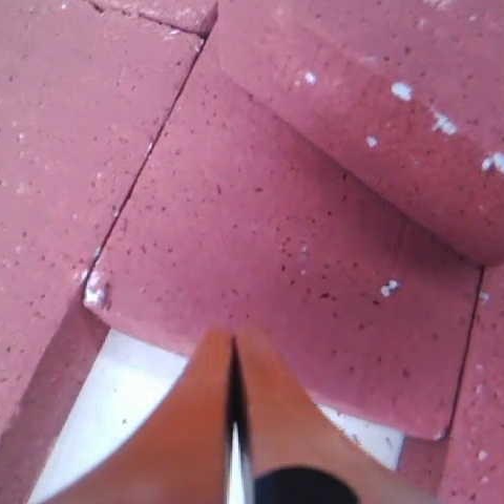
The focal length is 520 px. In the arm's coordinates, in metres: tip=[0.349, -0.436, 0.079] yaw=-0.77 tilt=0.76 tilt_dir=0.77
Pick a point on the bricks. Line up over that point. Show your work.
Bricks: at (272, 230)
Where the gripper would land: (229, 386)
Error right in the image ≈ 0.014 m
Error up in the image ≈ 0.050 m
Image right, in the arm's axes = (cos(yaw), sin(yaw)) = (cos(-0.77), sin(-0.77)) = (0.718, -0.696)
Image up, in the arm's axes = (-sin(yaw), cos(yaw)) = (0.696, 0.718)
Move = error right × image right + error up × image up = 0.014 × (0.718, -0.696) + 0.050 × (0.696, 0.718) = (0.045, 0.026) m
Target = tip + move = (0.349, -0.436) + (0.045, 0.026) = (0.394, -0.410) m
Length of the move = √(0.045² + 0.026²) = 0.052 m
Already lined up (within 0.02 m)? 0.052 ≥ 0.02, so no
